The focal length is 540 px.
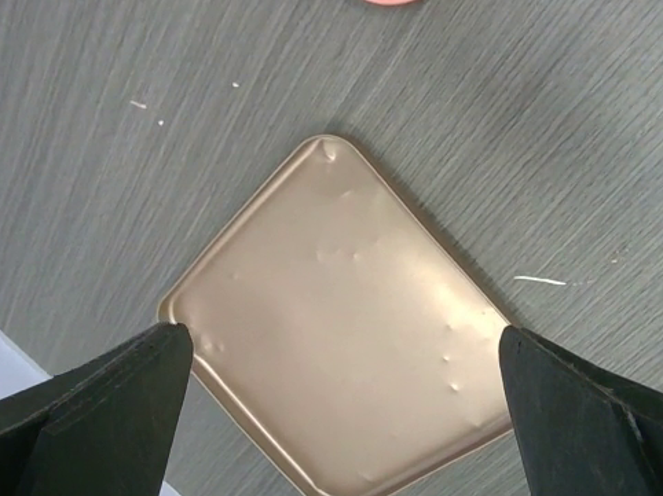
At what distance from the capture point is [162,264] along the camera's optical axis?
351 mm

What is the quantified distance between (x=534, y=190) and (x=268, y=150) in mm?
139

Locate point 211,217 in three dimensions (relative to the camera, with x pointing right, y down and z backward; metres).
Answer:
(-0.071, -0.018, -0.325)

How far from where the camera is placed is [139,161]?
333 mm

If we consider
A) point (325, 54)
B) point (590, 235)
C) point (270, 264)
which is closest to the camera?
point (590, 235)

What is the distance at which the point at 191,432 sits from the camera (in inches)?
15.34

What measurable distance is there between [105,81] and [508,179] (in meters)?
0.237

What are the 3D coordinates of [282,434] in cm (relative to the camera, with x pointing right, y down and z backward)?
(-3.2, 12.4, -35.5)

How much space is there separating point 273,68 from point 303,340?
155mm

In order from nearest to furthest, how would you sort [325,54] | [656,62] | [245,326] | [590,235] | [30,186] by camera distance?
[656,62]
[590,235]
[325,54]
[245,326]
[30,186]

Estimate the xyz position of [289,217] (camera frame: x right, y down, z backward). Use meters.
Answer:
(-0.023, -0.017, -0.303)

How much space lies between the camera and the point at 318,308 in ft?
1.029

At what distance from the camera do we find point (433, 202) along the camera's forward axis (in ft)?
0.884

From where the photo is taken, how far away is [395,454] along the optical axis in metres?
0.324

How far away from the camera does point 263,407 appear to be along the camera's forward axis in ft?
1.162

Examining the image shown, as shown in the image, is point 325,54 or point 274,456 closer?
point 325,54

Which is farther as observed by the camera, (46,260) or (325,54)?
(46,260)

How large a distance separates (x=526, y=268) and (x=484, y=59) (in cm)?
10.0

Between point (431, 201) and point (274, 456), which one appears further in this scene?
point (274, 456)

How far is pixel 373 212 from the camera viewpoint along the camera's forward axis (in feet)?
0.926

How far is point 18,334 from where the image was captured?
43.1cm

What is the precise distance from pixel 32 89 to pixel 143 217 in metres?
0.107

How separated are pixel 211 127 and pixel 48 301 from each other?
20.3 centimetres
